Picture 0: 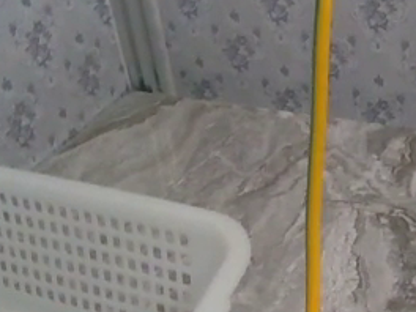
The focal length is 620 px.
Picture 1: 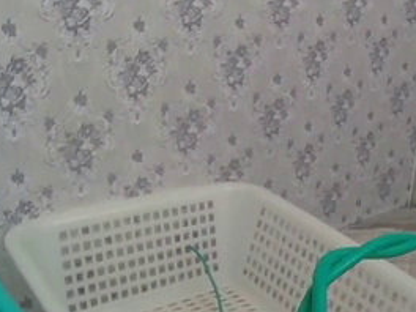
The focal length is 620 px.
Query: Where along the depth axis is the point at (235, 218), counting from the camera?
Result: 0.669 metres
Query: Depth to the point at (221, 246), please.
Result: 0.671 metres
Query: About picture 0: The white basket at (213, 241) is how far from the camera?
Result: 0.370 metres
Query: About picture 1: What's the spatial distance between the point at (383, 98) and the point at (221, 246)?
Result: 0.322 metres
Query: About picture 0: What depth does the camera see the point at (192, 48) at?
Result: 0.783 metres
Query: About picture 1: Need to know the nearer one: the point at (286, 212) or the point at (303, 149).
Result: the point at (286, 212)
